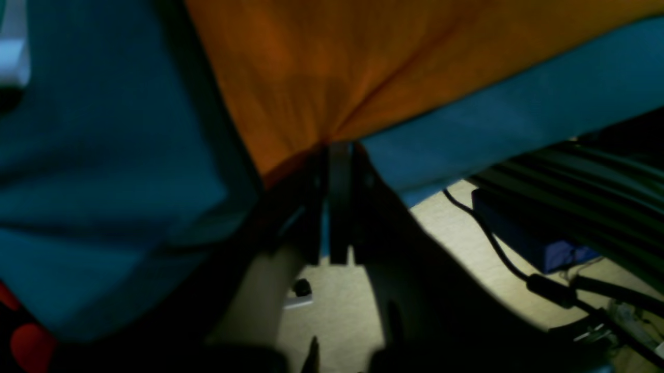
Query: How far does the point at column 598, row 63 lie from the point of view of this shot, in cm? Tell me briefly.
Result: The estimated depth of the point at column 598, row 63 from the camera is 12 cm.
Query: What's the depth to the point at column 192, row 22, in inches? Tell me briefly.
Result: From the viewpoint of this photo, the point at column 192, row 22 is 4 in away.
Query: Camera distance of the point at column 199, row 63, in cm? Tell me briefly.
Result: The point at column 199, row 63 appears at a camera distance of 10 cm.
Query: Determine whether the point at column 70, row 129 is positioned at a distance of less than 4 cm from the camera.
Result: Nope
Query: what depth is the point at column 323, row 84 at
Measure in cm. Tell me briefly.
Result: Measured from the camera, the point at column 323, row 84 is 11 cm away.
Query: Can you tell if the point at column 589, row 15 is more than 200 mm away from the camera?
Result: Nope
